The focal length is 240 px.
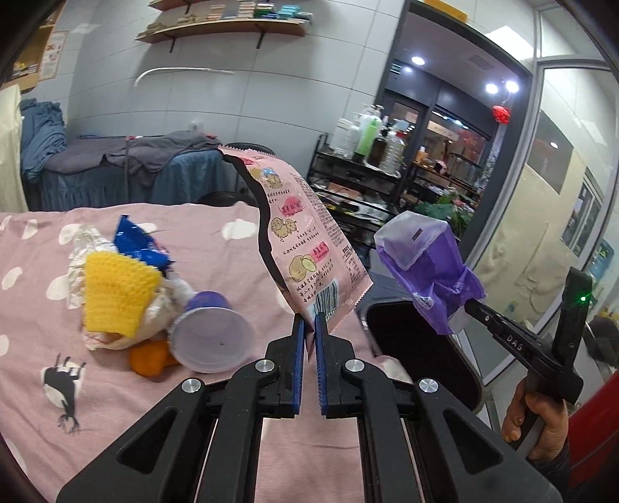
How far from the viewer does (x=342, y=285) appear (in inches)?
5.47

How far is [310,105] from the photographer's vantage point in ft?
3.70

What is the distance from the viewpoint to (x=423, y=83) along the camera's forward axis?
307.6 cm

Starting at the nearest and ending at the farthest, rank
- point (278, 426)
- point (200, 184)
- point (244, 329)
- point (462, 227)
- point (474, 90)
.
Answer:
point (278, 426), point (244, 329), point (200, 184), point (462, 227), point (474, 90)

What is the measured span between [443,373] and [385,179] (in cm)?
70.2

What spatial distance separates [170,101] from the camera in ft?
3.74

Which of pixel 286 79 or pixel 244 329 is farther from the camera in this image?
pixel 286 79

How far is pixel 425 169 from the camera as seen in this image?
11.892 ft

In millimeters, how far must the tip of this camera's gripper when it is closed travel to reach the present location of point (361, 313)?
306

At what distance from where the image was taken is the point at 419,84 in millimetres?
3109

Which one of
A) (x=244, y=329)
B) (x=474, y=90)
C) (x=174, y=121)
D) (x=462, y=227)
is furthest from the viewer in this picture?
(x=474, y=90)

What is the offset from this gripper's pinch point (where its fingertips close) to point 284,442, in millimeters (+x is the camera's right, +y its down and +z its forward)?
(-21, 119, 27)

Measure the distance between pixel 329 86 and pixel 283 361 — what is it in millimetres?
1395

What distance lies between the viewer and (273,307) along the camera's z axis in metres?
0.30

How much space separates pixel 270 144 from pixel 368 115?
0.62 metres

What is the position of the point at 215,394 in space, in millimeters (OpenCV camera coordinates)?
(-32, 45, 67)

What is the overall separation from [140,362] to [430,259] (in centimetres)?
32.0

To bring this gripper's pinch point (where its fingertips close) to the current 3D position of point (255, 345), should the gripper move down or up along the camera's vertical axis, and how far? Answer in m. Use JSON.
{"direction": "down", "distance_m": 0.069}

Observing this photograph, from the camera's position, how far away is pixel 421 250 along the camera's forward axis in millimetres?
213

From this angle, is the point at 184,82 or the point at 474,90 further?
the point at 474,90

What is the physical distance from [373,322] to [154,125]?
5.966ft

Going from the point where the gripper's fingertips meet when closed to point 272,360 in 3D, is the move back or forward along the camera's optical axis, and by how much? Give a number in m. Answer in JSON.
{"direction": "back", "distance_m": 0.051}

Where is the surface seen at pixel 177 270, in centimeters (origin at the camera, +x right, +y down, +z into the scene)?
(-19.3, 1.5, 30.8)

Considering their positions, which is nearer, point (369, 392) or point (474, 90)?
point (369, 392)

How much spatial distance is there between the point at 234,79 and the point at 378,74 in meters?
0.84

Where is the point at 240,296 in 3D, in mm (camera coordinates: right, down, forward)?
(-96, 50, 311)

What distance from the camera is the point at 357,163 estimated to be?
2.783ft
